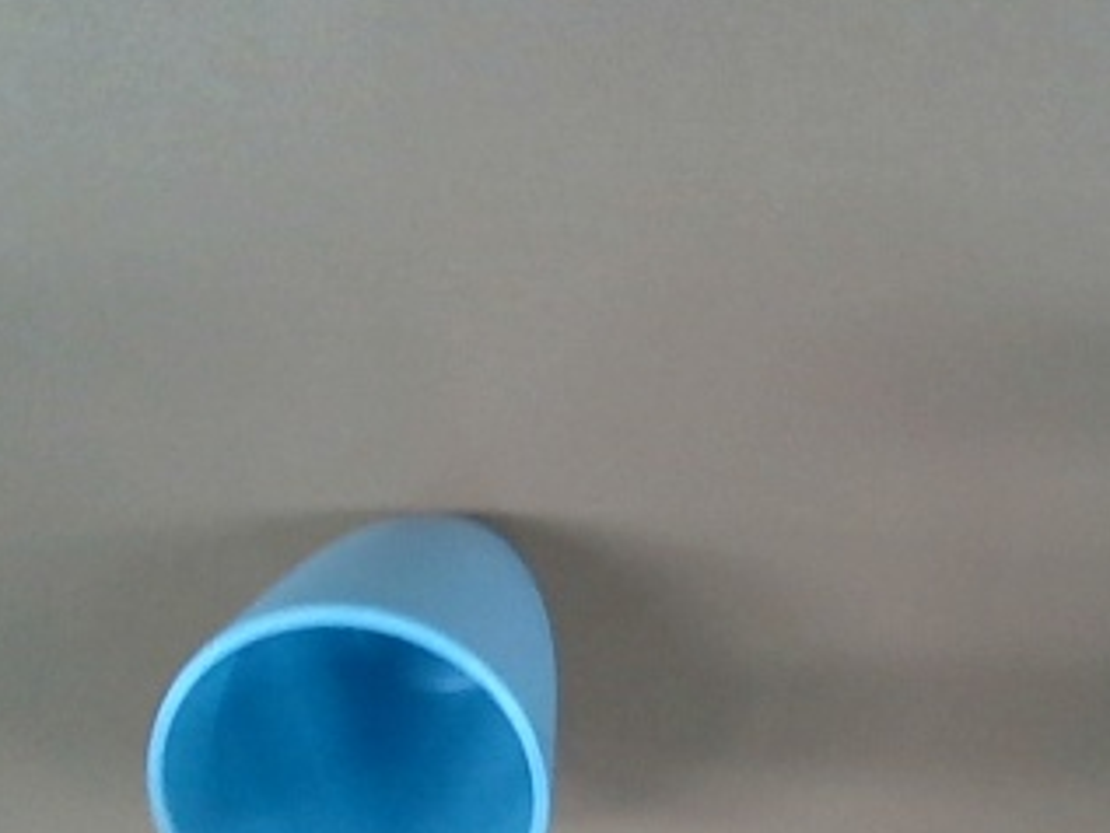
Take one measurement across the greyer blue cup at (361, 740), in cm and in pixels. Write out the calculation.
Actual size ≈ 7.9 cm
Edge pixels: (152, 740), (555, 740)
Size in the image = 555 − 152 = 403 px
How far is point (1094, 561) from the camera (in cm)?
35.2
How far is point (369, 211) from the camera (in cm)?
32.2
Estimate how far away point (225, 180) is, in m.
0.320
